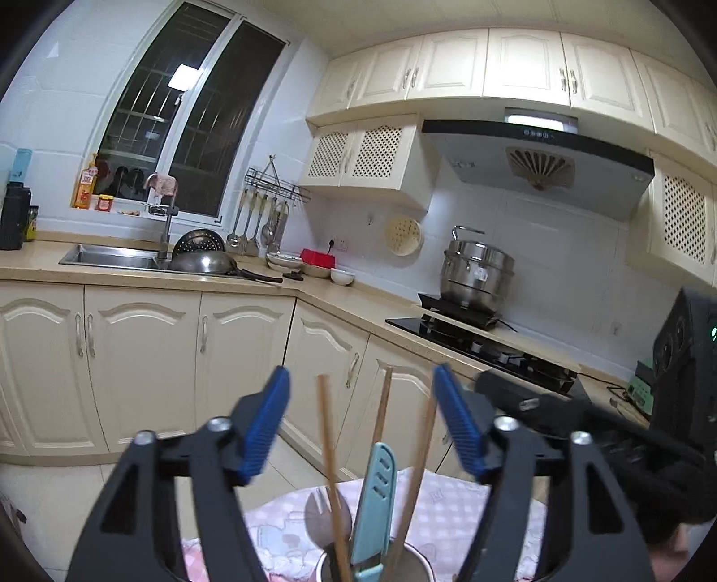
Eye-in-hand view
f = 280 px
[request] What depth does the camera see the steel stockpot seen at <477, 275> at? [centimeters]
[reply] 92.2 centimeters.
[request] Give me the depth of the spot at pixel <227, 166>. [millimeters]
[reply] 1312 millimeters.
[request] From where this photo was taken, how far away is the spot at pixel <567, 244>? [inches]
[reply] 39.4 inches.
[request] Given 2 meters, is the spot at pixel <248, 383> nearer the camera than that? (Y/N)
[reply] Y.
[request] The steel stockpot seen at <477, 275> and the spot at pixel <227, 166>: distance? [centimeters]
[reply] 141.5 centimeters.
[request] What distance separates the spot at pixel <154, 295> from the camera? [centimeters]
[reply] 69.5 centimeters.
